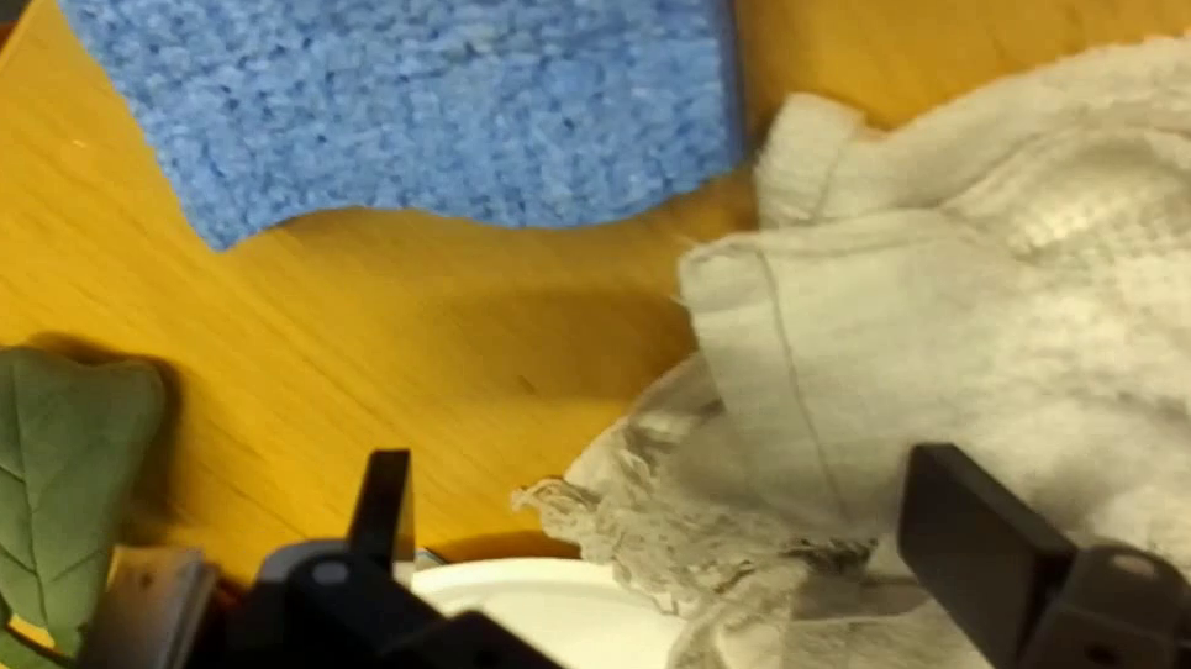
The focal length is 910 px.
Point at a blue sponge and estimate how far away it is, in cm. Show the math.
Pixel: (441, 75)
Opposite edges: (120, 95), (738, 95)
Size in the image = 738 - 120 = 618 px
Physical size ~ 11.3 cm
Distance from the camera = focal length * physical size / size in the image = 910 * 11.3 / 618 = 16.6 cm
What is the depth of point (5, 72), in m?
0.197
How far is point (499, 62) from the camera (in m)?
0.156
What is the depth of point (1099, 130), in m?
0.152
